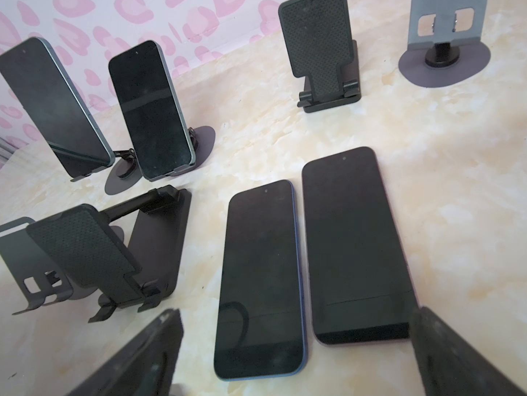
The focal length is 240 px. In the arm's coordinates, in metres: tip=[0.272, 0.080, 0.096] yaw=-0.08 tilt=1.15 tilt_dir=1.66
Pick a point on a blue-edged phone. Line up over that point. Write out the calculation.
Blue-edged phone: pixel (52, 107)
Where the gripper would land: (340, 346)
Error right in the picture ~ -0.293 m
Error up in the picture ~ 0.230 m
Picture right, in the arm's axes = (cos(yaw), sin(yaw)) = (cos(-0.08), sin(-0.08)) = (0.997, -0.080)
Picture up, in the arm's axes = (-sin(yaw), cos(yaw)) = (0.080, 0.997)
Move = error right * picture right + error up * picture up = -0.293 * (0.997, -0.080) + 0.230 * (0.080, 0.997) = (-0.274, 0.253) m
Goal = tip + move = (0.272, 0.080) + (-0.274, 0.253) = (-0.002, 0.333) m
Length of the move = sqrt((-0.274)**2 + 0.253**2) = 0.373 m
Lined up before the move (within 0.02 m)? 0.373 >= 0.02, so no
